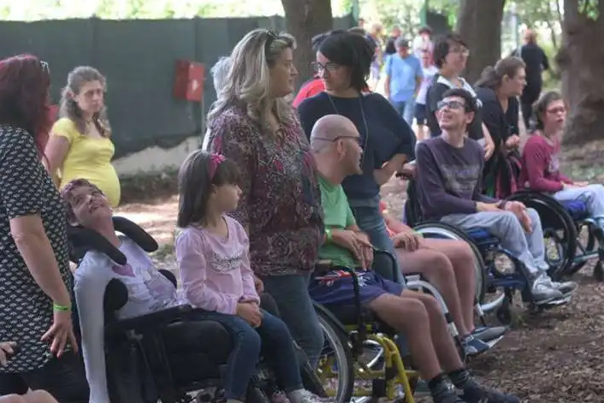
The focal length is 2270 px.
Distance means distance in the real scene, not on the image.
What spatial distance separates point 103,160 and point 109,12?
50416 millimetres

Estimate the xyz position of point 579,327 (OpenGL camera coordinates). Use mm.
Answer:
(1700, -770, -13882)

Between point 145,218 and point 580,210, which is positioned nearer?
point 580,210

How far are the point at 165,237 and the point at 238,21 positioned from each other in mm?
9316

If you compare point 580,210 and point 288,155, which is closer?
point 288,155

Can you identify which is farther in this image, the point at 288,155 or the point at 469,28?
the point at 469,28

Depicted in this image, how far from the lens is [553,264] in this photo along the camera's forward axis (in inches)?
606

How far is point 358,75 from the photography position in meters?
11.3

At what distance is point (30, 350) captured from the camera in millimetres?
7844

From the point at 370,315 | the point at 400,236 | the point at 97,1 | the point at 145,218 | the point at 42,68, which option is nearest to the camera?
the point at 42,68

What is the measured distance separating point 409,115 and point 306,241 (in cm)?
2420

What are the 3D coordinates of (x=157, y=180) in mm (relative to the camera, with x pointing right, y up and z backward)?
(-1785, 254, -28081)

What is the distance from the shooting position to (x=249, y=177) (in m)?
9.21

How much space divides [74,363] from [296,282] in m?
1.52

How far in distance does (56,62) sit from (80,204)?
17358mm

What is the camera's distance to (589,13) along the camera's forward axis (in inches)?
1222

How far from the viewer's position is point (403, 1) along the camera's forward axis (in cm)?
6716

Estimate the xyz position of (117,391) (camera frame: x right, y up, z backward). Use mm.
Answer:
(-703, -724, -8645)

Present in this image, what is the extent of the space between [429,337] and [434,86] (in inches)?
212

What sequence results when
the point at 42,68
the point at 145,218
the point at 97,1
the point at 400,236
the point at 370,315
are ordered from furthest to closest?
the point at 97,1, the point at 145,218, the point at 400,236, the point at 370,315, the point at 42,68

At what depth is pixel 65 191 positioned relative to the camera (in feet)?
29.6

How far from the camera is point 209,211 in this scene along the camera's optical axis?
8868 millimetres

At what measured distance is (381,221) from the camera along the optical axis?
37.8ft
